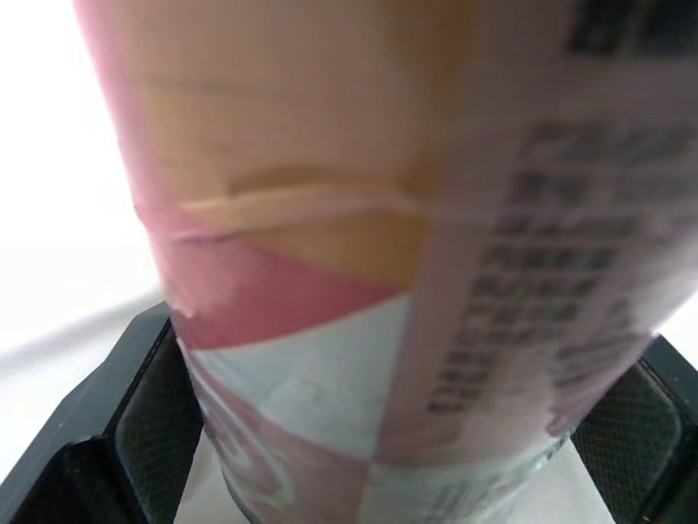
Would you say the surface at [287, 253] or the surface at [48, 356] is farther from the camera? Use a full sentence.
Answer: Of the pair the surface at [287, 253] and the surface at [48, 356], the one farther out is the surface at [48, 356].
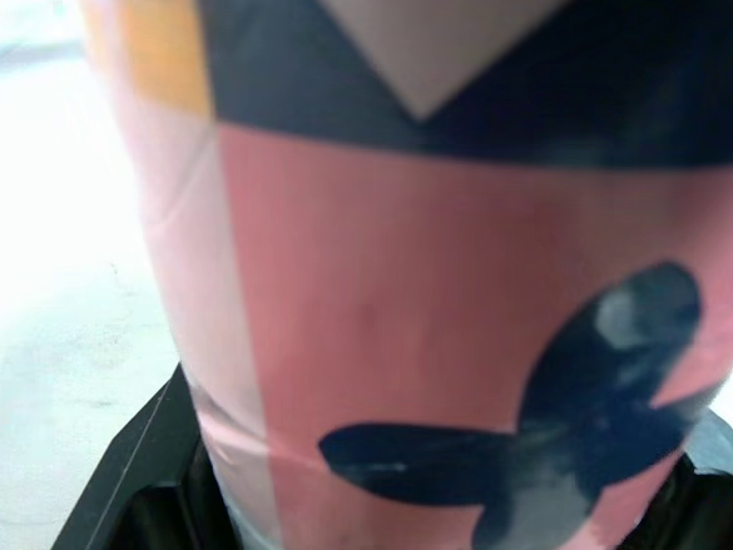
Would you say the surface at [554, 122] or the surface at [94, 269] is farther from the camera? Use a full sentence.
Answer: Of the pair the surface at [554, 122] and the surface at [94, 269], the one farther out is the surface at [94, 269].
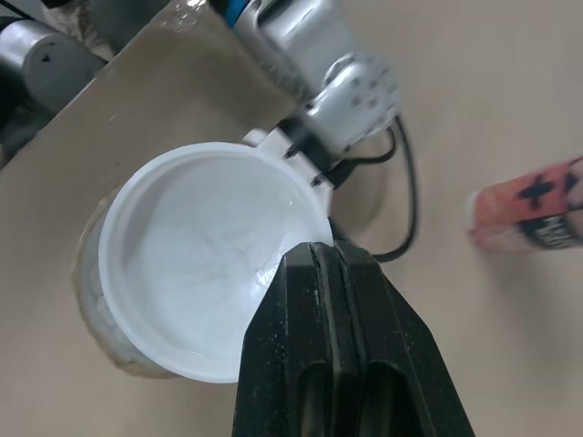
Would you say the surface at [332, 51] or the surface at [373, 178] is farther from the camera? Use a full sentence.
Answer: Of the pair the surface at [332, 51] and the surface at [373, 178], the one farther out is the surface at [373, 178].
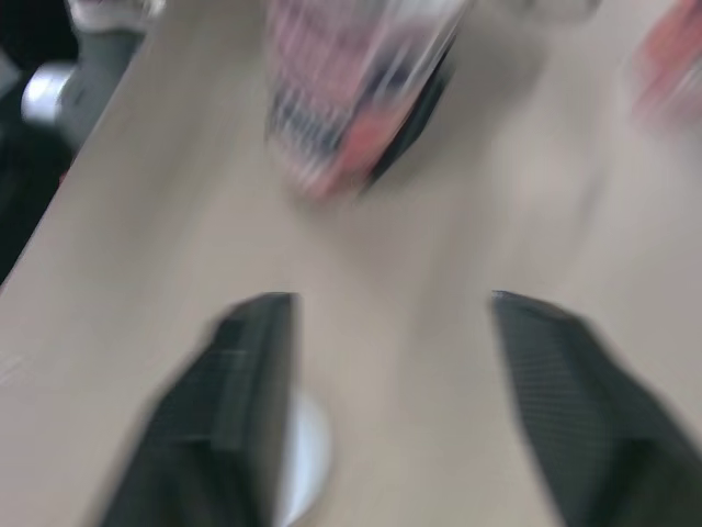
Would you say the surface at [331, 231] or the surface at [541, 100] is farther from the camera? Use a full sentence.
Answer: Of the pair the surface at [331, 231] and the surface at [541, 100], the one farther out is the surface at [541, 100].
